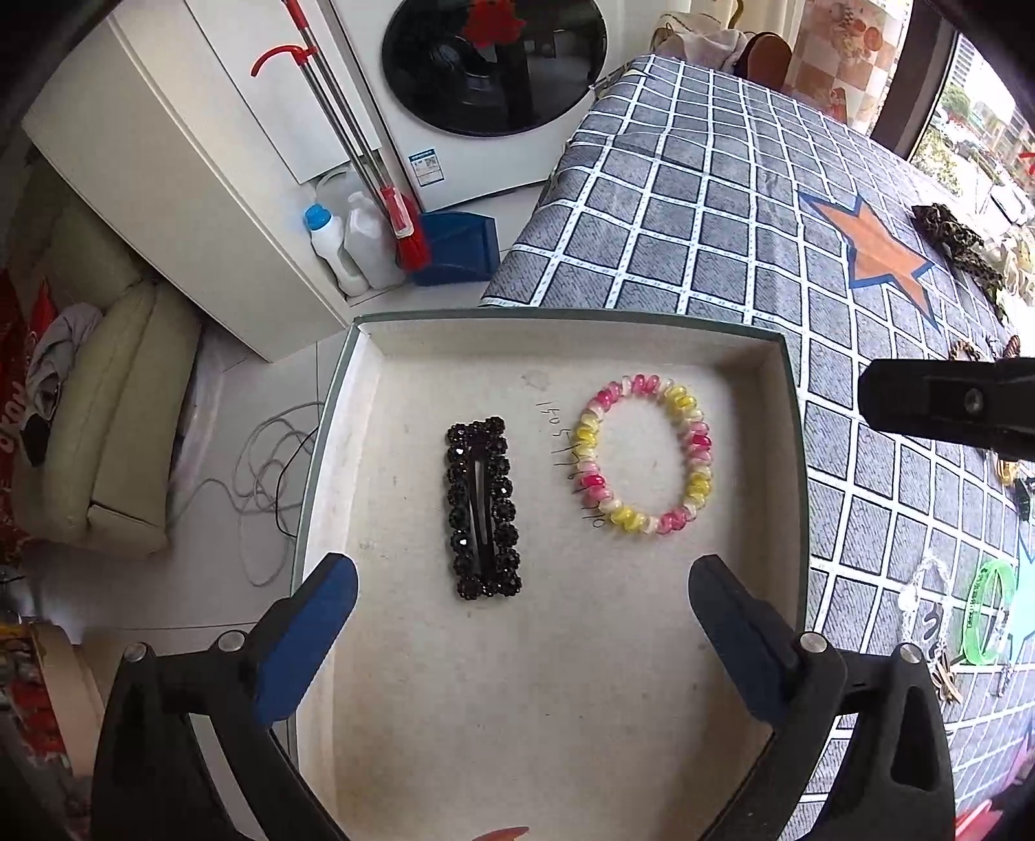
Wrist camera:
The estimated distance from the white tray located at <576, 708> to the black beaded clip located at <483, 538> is 9 centimetres.
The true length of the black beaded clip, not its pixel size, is 8 centimetres.
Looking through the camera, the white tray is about 15 centimetres away.
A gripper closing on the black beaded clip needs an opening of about 3 centimetres.
